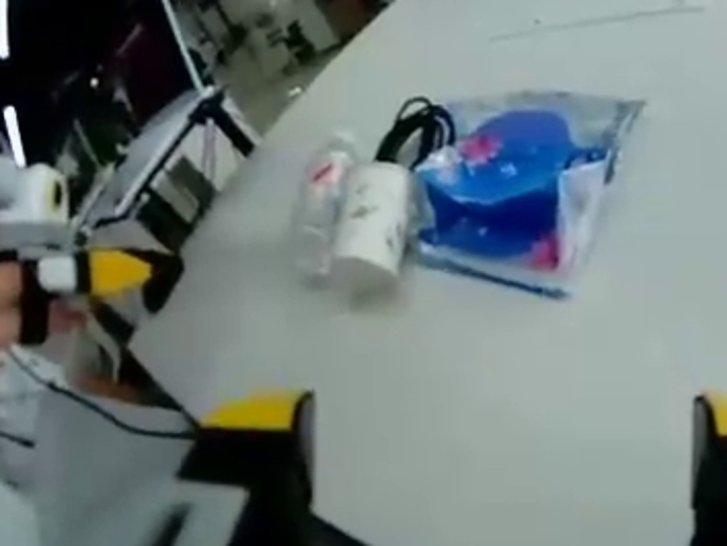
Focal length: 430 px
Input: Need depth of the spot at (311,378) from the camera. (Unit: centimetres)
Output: 34
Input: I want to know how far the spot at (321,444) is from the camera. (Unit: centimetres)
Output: 29
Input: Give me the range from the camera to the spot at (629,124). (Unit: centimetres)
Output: 26
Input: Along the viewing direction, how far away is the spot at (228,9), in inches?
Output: 195
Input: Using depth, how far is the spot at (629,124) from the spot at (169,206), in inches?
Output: 75
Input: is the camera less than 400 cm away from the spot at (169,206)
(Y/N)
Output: Y.
